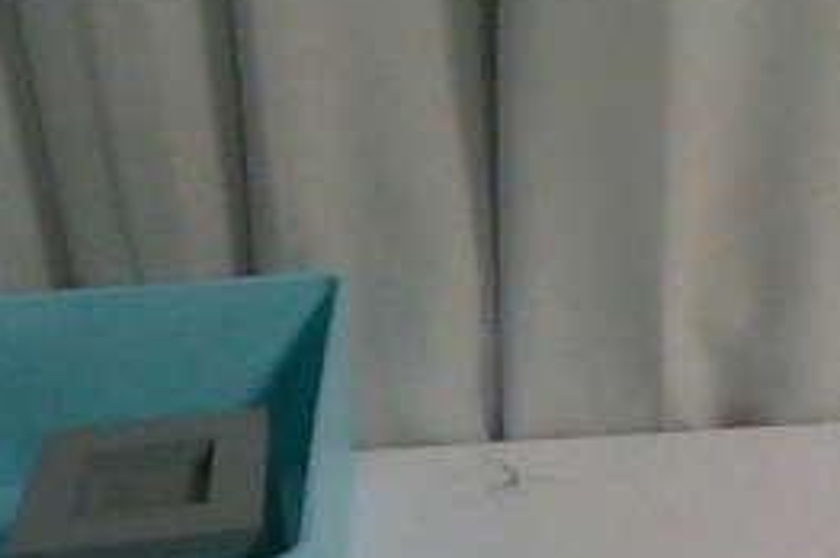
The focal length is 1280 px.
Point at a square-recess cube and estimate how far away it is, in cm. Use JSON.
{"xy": [158, 489], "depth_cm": 48.1}
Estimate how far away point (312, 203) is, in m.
0.580
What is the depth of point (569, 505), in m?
0.606
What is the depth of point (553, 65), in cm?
54.8
